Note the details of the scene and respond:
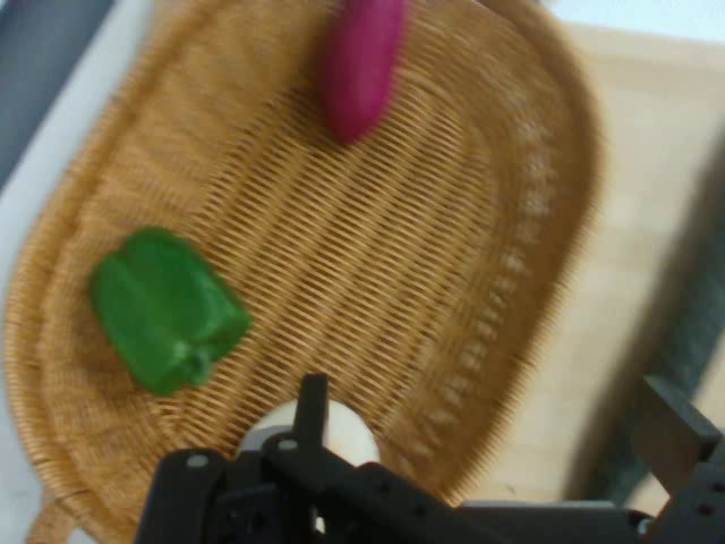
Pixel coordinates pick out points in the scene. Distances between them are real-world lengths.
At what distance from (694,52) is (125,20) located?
1.229 feet

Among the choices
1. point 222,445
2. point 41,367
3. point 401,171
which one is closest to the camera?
point 41,367

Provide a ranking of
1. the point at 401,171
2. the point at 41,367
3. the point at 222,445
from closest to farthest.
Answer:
the point at 41,367
the point at 222,445
the point at 401,171

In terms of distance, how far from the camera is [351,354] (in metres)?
0.407

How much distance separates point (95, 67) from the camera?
446mm

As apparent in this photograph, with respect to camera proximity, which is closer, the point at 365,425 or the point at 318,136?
the point at 365,425

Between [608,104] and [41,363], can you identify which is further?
[608,104]

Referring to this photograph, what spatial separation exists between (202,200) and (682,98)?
0.315 meters

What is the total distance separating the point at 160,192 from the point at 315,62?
0.126 meters

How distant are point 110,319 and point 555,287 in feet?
0.744

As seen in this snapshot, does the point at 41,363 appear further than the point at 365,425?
No

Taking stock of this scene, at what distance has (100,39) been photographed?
44.9 cm

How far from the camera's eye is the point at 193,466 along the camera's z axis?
0.122 m

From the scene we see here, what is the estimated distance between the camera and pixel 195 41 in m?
0.396

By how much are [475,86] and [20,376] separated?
305 mm

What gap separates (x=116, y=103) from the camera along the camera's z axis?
0.361m

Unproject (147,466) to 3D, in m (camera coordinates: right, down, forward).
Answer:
(-0.120, 0.109, 0.384)

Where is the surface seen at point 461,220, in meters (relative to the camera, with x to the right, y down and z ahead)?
(0.061, -0.032, 0.425)

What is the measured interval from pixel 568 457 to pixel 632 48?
0.267 m

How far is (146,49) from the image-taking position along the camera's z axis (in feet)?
1.212

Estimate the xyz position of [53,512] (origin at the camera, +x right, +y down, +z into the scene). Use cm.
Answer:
(-17.0, 13.3, 38.0)

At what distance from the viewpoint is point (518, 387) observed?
341 mm

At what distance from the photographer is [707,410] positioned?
41.4 centimetres
